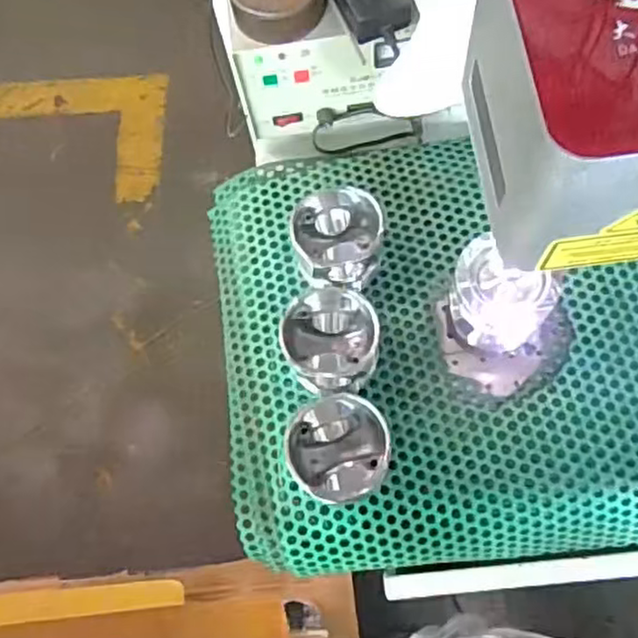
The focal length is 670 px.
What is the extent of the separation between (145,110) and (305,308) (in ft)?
3.964

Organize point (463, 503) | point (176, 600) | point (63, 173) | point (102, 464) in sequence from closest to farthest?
point (463, 503) → point (176, 600) → point (102, 464) → point (63, 173)

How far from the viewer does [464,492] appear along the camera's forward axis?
0.561 meters

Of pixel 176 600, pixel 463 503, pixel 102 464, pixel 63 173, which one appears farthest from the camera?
pixel 63 173

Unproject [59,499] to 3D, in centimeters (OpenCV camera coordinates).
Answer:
(-51.5, 35.5, 134.6)

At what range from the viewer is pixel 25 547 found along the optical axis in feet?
4.348

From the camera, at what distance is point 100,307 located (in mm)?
1446

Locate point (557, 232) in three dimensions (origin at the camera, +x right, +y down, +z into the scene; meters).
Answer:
(0.095, -0.035, 0.266)

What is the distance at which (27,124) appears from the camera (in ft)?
4.884

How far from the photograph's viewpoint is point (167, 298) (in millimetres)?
1461

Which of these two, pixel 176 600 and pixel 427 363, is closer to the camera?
pixel 427 363

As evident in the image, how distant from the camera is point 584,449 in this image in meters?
0.563

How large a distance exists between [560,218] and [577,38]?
0.213 feet

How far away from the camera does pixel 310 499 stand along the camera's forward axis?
56.4 centimetres

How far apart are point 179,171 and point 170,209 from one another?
0.307 feet

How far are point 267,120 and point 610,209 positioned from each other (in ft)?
1.550

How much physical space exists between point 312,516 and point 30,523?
986mm

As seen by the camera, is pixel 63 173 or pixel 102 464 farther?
pixel 63 173

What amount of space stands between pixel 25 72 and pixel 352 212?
1732 mm

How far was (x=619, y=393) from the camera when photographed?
576 millimetres

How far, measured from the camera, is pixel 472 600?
4.113ft

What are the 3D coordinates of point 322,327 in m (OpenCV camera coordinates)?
(0.002, 0.006, 0.565)

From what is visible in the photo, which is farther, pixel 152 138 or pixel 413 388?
pixel 152 138
